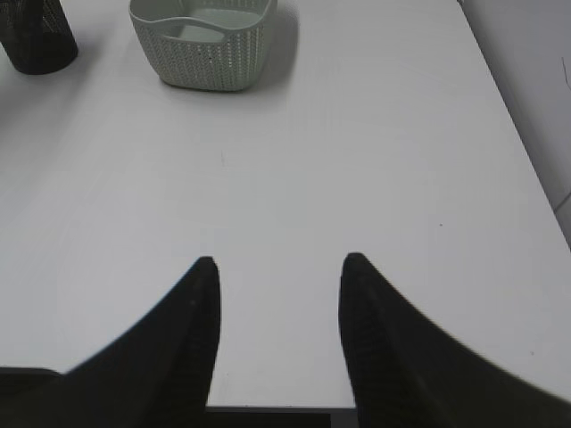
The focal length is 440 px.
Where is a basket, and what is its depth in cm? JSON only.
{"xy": [209, 45], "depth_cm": 44.9}
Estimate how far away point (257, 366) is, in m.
0.33
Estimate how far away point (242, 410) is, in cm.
30.9
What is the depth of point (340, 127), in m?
0.48
